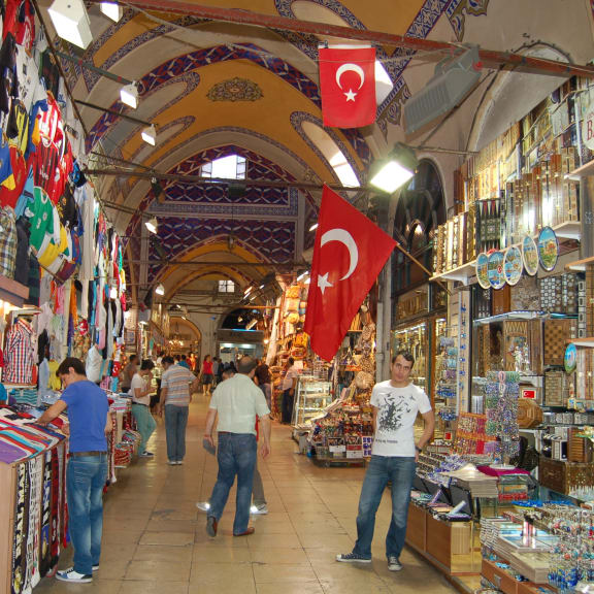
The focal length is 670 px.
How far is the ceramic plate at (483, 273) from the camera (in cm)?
509.8
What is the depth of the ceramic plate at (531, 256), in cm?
436.3
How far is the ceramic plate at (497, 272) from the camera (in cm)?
488.3
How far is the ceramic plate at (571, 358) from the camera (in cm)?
378.3
